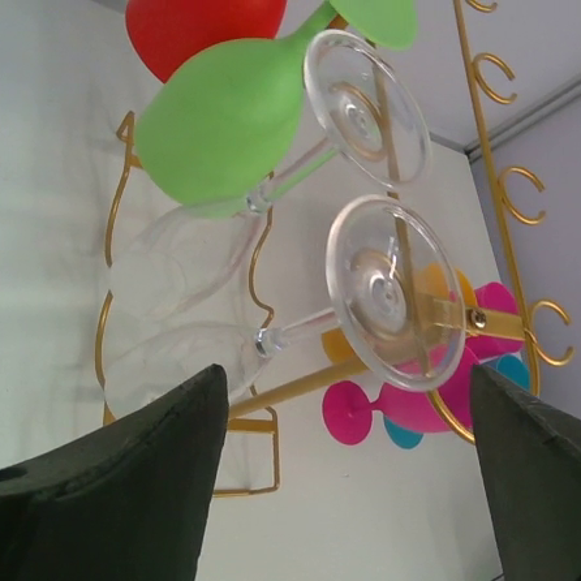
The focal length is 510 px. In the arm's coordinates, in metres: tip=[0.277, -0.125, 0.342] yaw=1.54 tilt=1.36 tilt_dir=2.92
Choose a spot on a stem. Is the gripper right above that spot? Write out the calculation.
Stem: pixel (270, 339)
Going straight down, the gripper lands at: (58, 476)
Gap right in the image: about 0.020 m
Gap up in the image: about 0.040 m
Image right, in the arm's axes = (cos(yaw), sin(yaw)) = (cos(1.54), sin(1.54)) = (0.031, 1.000)
Image up, in the arm's axes = (-sin(yaw), cos(yaw)) = (-1.000, 0.031)
Move = gap right * image right + gap up * image up = 0.020 * (0.031, 1.000) + 0.040 * (-1.000, 0.031) = (-0.039, 0.021) m
Target = tip + move = (0.277, -0.125) + (-0.039, 0.021) = (0.238, -0.104) m
Length of the move = sqrt((-0.039)^2 + 0.021^2) = 0.044 m
Lined up (within 0.02 m)? 0.044 >= 0.02, so no
